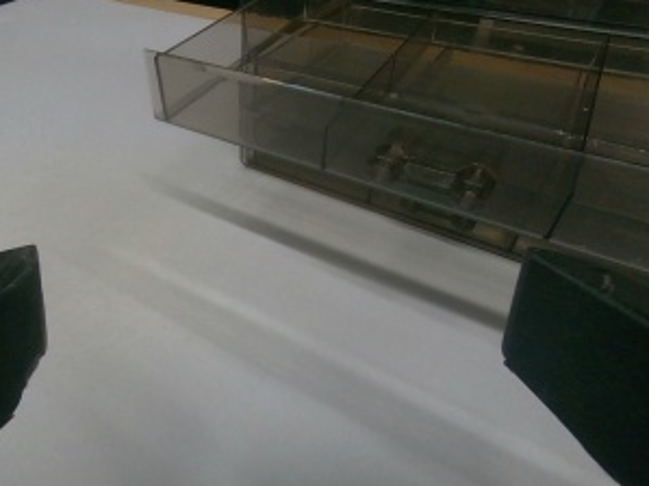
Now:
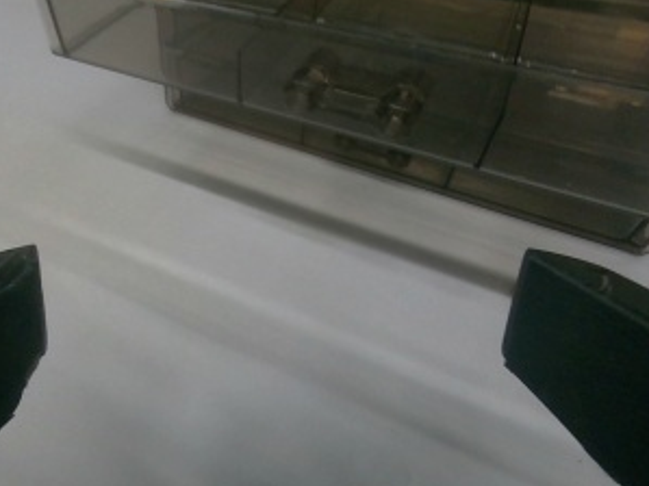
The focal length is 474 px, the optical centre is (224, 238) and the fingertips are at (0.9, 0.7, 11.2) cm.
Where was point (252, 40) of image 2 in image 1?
[337, 117]
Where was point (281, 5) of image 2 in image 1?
[361, 84]
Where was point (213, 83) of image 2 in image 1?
[296, 150]
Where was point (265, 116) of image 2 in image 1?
[341, 179]
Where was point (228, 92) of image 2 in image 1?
[312, 159]
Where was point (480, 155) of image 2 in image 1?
[550, 227]
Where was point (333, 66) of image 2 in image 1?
[411, 142]
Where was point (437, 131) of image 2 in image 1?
[506, 202]
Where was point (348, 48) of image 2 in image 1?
[426, 129]
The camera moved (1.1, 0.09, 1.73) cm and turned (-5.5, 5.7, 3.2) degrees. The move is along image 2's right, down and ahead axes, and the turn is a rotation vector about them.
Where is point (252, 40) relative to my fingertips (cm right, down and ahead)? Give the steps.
In image 1: (337, 117)
Lens distortion: small
Without the rotation = (337, 117) rotated by (5.5, -5.7, -3.2) degrees = (283, 65)
Shift in x = 283 - 252 = 31 px
Pixels from centre = 283 - 224 = 59 px
Depth = (focal length * move right - pixels from centre * move ahead) / shift = (474 * 1.1 - 59 * 1.73) / 31 = (521.4 - 102.07) / 31 = 419.33 / 31 = 13.5 cm
Right of the camera = (x - centre x) * depth / focal length = (252 - 224) * 13.5 / 474 = 0.8 cm
Down from the camera = (y - centre y) * depth / focal length = (40 - 238) * 13.5 / 474 = -5.6 cm
From the fingertips = (right, down, depth) - fingertips = (0.8, -5.6, 13.5) - (0.9, 0.7, 11.2) = (-0.1, -6.3, 2.3) cm
Would closing now pinch that exact spot? no
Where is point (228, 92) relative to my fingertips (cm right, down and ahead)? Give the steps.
In image 1: (312, 159)
Lens distortion: small
Without the rotation = (312, 159) rotated by (5.5, -5.7, -3.2) degrees = (259, 109)
Shift in x = 259 - 228 = 31 px
Pixels from centre = 259 - 224 = 35 px
Depth = (focal length * move right - pixels from centre * move ahead) / shift = (474 * 1.1 - 35 * 1.73) / 31 = (521.4 - 60.55) / 31 = 460.85 / 31 = 14.9 cm
Right of the camera = (x - centre x) * depth / focal length = (228 - 224) * 14.9 / 474 = 0.1 cm
Down from the camera = (y - centre y) * depth / focal length = (92 - 238) * 14.9 / 474 = -4.6 cm
From the fingertips = (right, down, depth) - fingertips = (0.1, -4.6, 14.9) - (0.9, 0.7, 11.2) = (-0.8, -5.3, 3.7) cm
Would closing now pinch that exact spot? no
